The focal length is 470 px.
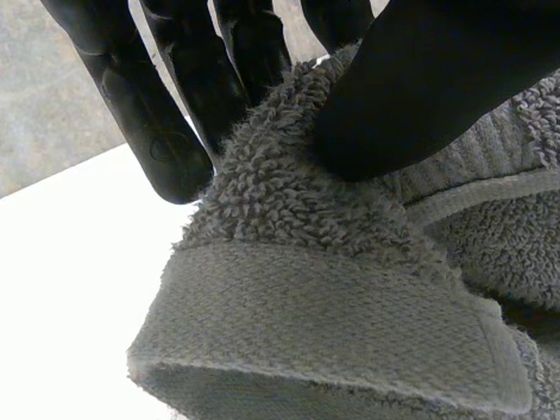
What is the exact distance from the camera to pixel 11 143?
67.8 centimetres

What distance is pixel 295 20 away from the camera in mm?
728

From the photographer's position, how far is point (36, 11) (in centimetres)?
62.7

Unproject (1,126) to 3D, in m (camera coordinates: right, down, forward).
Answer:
(-0.386, -0.116, 0.667)

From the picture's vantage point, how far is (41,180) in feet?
2.314

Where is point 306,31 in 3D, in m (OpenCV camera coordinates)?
(0.042, -0.287, 0.739)

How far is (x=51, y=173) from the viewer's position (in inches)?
27.80

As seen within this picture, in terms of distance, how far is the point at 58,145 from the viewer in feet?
2.286

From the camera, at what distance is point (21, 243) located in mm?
501

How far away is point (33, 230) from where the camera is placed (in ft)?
1.725

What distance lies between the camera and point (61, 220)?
52.0 cm
